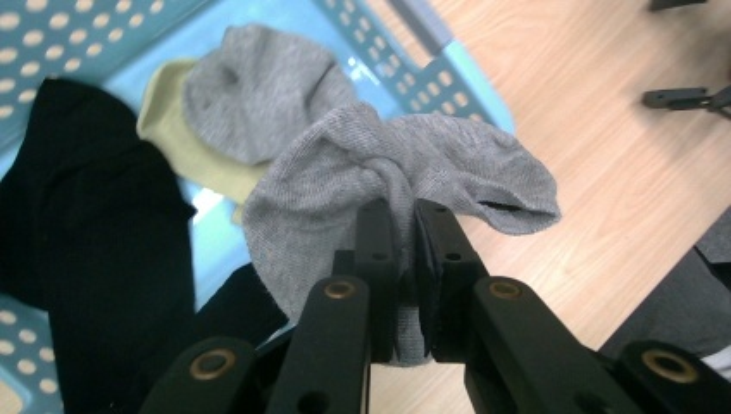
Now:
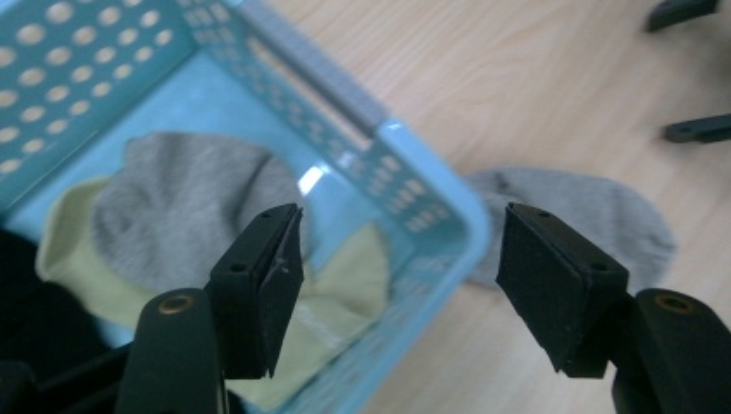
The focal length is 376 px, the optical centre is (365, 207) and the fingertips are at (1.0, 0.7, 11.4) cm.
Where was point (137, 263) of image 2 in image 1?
[221, 134]
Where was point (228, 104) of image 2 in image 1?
[298, 13]
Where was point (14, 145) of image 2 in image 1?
[124, 17]
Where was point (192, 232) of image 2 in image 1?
[279, 111]
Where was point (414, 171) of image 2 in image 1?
[464, 85]
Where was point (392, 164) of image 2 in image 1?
[445, 78]
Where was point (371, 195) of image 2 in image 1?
[411, 109]
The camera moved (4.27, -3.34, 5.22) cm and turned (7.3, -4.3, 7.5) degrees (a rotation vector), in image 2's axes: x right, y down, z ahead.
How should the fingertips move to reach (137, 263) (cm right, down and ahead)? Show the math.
Match in image 1: (221, 134)
Lens distortion: small
Without the rotation = (221, 134) rotated by (-7.3, 4.3, -7.5) degrees = (249, 201)
Shift in x = 249 - 137 = 112 px
Pixels from centre = 249 - 365 = -116 px
Depth = (focal length * move right - pixels from centre * move ahead) / shift = (376 * 4.27 - (-116) * 5.22) / 112 = (1605.52 - (-605.52)) / 112 = 2211.04 / 112 = 19.7 cm
Right of the camera: about -12.1 cm
Down from the camera: about 3.0 cm
Offset = (right, down, depth) - fingertips = (-12.1, 3.0, 19.7) - (1.0, 0.7, 11.4) = (-13.1, 2.3, 8.3) cm
Would the fingertips close on that exact spot? no
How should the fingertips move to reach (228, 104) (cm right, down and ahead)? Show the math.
Match in image 1: (298, 13)
Lens distortion: small
Without the rotation = (298, 13) rotated by (-7.3, 4.3, -7.5) degrees = (309, 80)
Shift in x = 309 - 228 = 81 px
Pixels from centre = 309 - 365 = -56 px
Depth = (focal length * move right - pixels from centre * move ahead) / shift = (376 * 4.27 - (-56) * 5.22) / 81 = (1605.52 - (-292.32)) / 81 = 1897.84 / 81 = 23.4 cm
Right of the camera = (x - centre x) * depth / focal length = (228 - 365) * 23.4 / 376 = -8.5 cm
Down from the camera = (y - centre y) * depth / focal length = (104 - 207) * 23.4 / 376 = -6.4 cm
Offset = (right, down, depth) - fingertips = (-8.5, -6.4, 23.4) - (1.0, 0.7, 11.4) = (-9.5, -7.1, 12.0) cm
Would the fingertips close on that exact spot? no
